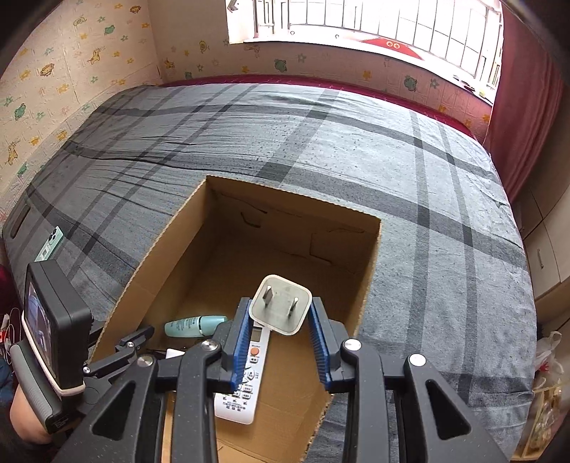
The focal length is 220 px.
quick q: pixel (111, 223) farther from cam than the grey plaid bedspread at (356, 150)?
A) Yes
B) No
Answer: B) No
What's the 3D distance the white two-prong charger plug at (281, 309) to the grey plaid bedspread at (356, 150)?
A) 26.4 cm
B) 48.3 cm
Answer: B) 48.3 cm
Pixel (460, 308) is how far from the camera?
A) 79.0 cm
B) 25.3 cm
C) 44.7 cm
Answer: B) 25.3 cm
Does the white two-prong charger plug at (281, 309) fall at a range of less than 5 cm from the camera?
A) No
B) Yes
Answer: A) No
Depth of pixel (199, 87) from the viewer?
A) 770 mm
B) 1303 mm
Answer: A) 770 mm
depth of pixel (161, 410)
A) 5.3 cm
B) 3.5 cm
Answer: A) 5.3 cm
